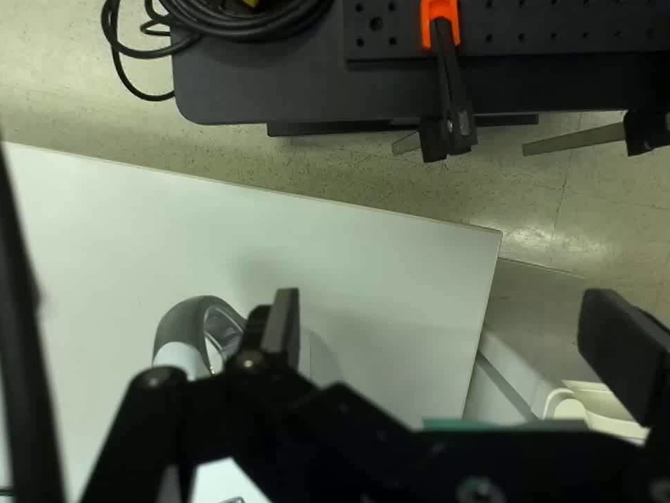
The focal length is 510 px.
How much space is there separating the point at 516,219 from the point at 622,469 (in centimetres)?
153.2

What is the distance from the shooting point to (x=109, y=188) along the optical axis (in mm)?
541

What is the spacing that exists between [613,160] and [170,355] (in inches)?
61.52

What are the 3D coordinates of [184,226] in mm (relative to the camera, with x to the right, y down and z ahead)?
(-159, -26, 547)

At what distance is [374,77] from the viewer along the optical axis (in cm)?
45.7

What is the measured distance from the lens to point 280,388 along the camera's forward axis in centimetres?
10.6

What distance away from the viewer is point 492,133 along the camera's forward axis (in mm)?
1484

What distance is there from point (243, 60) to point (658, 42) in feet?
1.187

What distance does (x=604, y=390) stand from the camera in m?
0.458

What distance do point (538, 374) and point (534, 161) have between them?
1.165 m

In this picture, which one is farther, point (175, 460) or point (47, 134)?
point (47, 134)

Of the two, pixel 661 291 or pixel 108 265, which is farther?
pixel 661 291

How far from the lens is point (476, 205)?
1513mm

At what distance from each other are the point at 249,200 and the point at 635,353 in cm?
45.6

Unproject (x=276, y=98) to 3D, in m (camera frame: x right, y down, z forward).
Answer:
(-0.053, -0.140, 0.470)

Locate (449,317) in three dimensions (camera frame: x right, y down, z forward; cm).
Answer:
(12.9, 7.5, 57.5)

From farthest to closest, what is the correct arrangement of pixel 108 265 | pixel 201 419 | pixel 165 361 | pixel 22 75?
pixel 22 75
pixel 108 265
pixel 165 361
pixel 201 419

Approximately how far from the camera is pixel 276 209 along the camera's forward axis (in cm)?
54.8

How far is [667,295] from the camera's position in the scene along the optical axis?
5.198ft

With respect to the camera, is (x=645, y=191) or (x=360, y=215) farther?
(x=645, y=191)

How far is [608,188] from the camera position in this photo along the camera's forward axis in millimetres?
1529

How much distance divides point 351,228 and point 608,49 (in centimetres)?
28.8

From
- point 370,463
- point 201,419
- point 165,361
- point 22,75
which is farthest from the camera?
point 22,75
